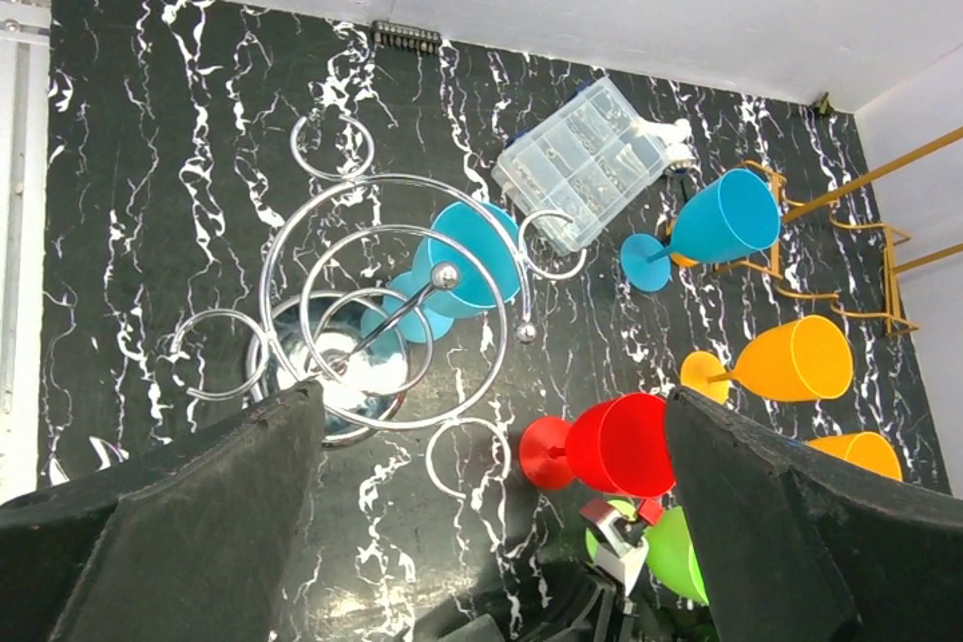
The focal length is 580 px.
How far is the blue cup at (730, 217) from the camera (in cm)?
57.5
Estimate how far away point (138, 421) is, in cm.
46.7
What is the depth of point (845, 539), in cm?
7.2
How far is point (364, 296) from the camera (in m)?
0.561
